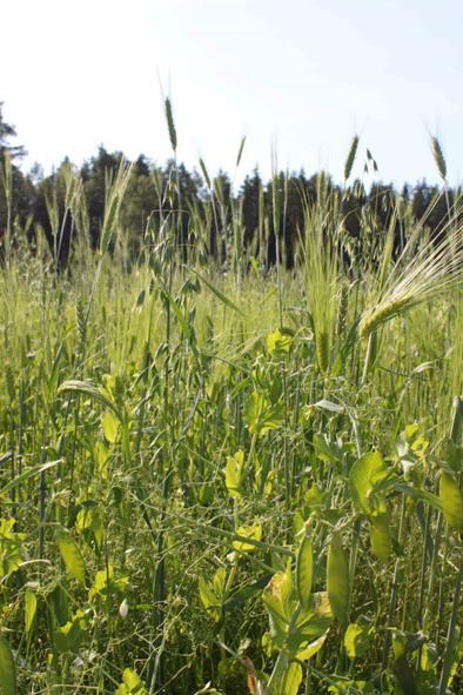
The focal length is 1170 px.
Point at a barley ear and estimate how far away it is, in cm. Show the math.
Location: (170, 124)
Edge pixels: (166, 97), (174, 151)
Size in pixels = √((174 − 166)² + (151 − 97)²) = 55 px
Physical size ≈ 6.5 cm
Distance = focal length × physical size ÷ size in pixels = 1170 × 6.5 ÷ 55 = 138.3 cm
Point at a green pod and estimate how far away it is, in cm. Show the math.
Location: (339, 579)
Edge pixels: (335, 533), (343, 623)
Size in pixels = √((343 − 335)² + (623 − 533)²) = 90 px
Physical size ≈ 6.6 cm
Distance = focal length × physical size ÷ size in pixels = 1170 × 6.6 ÷ 90 = 85.8 cm
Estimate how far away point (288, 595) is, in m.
0.875
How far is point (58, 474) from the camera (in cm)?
149.0
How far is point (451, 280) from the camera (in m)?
1.062
